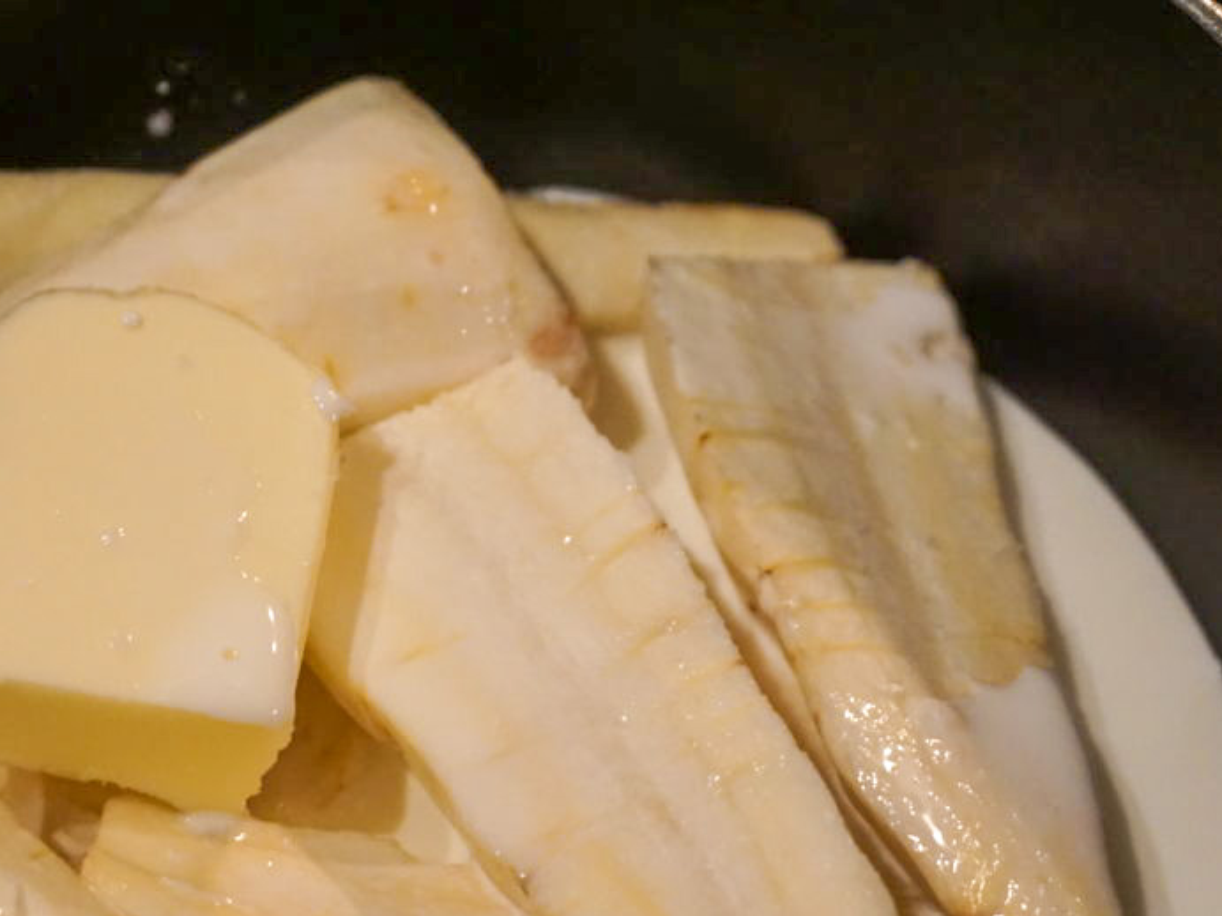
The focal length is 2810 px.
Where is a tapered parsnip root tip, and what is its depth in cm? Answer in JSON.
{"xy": [616, 761], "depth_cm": 27.7}
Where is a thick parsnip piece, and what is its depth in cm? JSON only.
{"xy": [221, 232], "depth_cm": 31.3}
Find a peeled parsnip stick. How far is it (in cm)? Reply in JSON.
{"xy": [890, 584], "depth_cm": 29.5}
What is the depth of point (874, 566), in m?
0.30
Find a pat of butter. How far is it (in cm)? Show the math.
Position in the image: (122, 547)
Edge pixels: (76, 775), (177, 294)
Size in pixels = sqrt((177 - 76)^2 + (775 - 294)^2) = 491 px
Real size ≈ 4.8 cm
Distance from the camera = focal length * real size / size in pixels = 2810 * 4.8 / 491 = 27.5 cm
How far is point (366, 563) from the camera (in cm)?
29.1
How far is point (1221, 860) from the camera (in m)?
0.30
